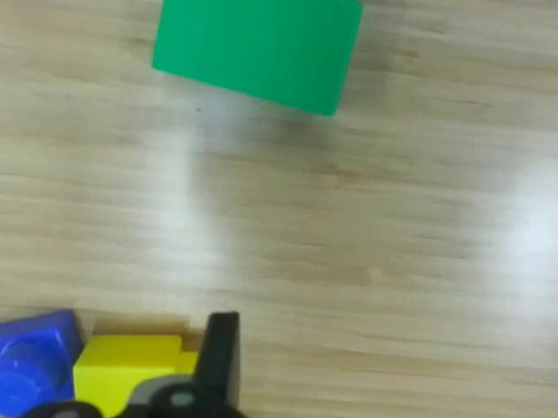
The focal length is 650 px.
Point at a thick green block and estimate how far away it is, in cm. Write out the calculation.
Position in the image: (257, 34)
Edges: (163, 5), (353, 43)
Span in pixels = √((353 − 163)² + (43 − 5)²) = 194 px
Physical span ≈ 6.3 cm
Depth = focal length × physical span ÷ span in pixels = 650 × 6.3 ÷ 194 = 21.1 cm
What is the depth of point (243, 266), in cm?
27.0
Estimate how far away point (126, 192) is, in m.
0.26
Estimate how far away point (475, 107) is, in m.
0.26
